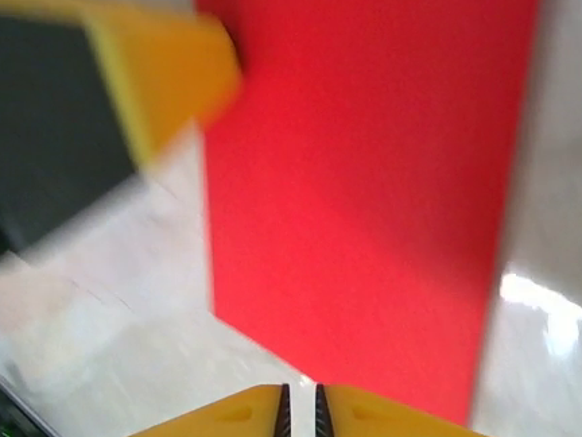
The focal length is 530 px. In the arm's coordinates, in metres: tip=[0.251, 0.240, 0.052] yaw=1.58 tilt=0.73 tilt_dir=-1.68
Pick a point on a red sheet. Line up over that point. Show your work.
Red sheet: at (376, 6)
Spot straight below the gripper: (428, 307)
Offset right in the image ≈ -0.016 m
Offset up in the image ≈ 0.066 m
Image right, in the arm's axes = (cos(yaw), sin(yaw)) = (cos(1.58), sin(1.58)) = (-0.009, 1.000)
Image up, in the arm's axes = (-sin(yaw), cos(yaw)) = (-1.000, -0.009)
Move = offset right × image right + offset up × image up = -0.016 × (-0.009, 1.000) + 0.066 × (-1.000, -0.009) = (-0.066, -0.017) m
Goal = tip + move = (0.251, 0.240) + (-0.066, -0.017) = (0.185, 0.223) m
Distance to move = √((-0.066)² + (-0.017)²) = 0.068 m
Already lined up (within 0.02 m)? 0.068 ≥ 0.02, so no
